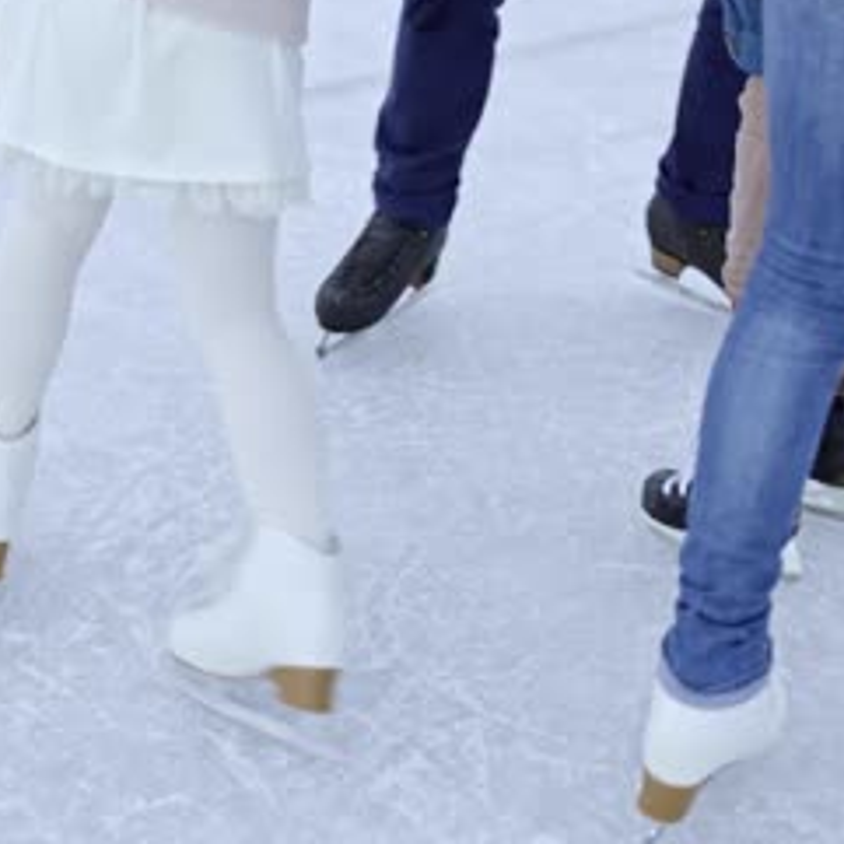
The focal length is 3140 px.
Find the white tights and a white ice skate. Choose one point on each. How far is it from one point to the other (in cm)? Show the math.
White tights: at (211, 323), depth ≈ 319.0 cm
White ice skate: at (274, 621), depth ≈ 328.6 cm
Offset across the image ≈ 31.5 cm
Depth offset = 328.6 − 319.0 = 9.6 cm
Total distance = √(offset across the image² + depth offset²) = √(31.5² + 9.6²) = 32.9 cm
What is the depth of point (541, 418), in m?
3.953
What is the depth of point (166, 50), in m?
2.969
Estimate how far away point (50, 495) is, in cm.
372.2
